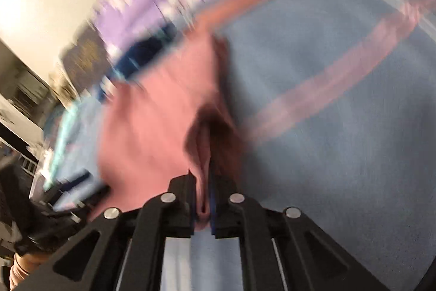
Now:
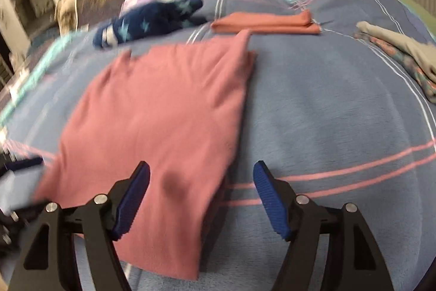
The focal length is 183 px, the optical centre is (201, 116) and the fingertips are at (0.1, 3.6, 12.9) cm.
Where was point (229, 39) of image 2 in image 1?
[201, 38]
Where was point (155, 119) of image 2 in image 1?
[166, 122]
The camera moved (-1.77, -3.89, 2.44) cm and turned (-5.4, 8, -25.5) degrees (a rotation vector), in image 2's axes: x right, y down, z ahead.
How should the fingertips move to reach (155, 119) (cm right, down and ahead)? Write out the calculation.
Match in image 1: (166, 122)
Lens distortion: small
Corrected for the turn = (166, 122) rotated by (5.4, -8, 25.5) degrees = (144, 83)
Parallax in y = 83 - 119 = -36 px
Pixels from centre = 83 - 116 = -33 px
Depth = (focal length × move down - pixels from centre × move ahead) / parallax = (183 × (-3.89) - (-33) × 2.44) / (-36) = (-711.87 - (-80.52)) / (-36) = -631.35 / (-36) = 17.5 cm
Right of the camera = (x - centre x) × depth / focal length = (155 - 201) × 17.5 / 183 = -4.4 cm
Down from the camera = (y - centre y) × depth / focal length = (119 - 116) × 17.5 / 183 = 0.3 cm
From the fingertips = (right, down, depth) - fingertips = (-4.4, 0.3, 17.5) - (0.1, 3.6, 12.9) = (-4.5, -3.3, 4.6) cm
If I closed now, would that point be between the fingertips? no
